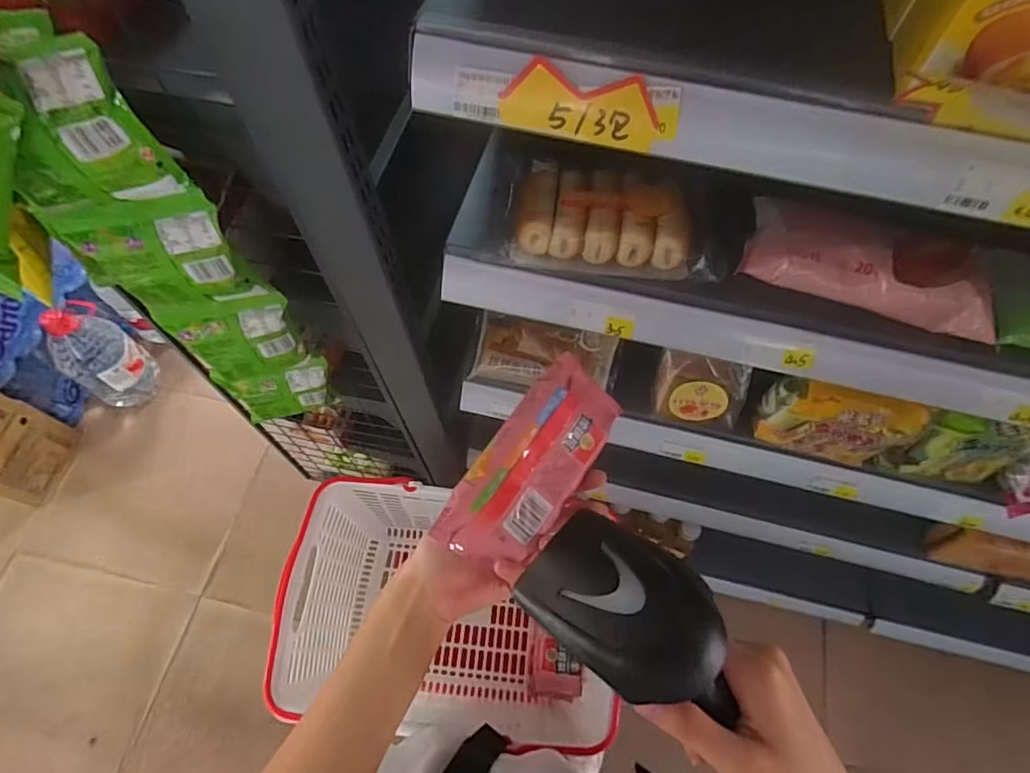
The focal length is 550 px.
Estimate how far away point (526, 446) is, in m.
0.367
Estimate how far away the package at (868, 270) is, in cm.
47.4
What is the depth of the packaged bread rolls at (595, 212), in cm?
50.8
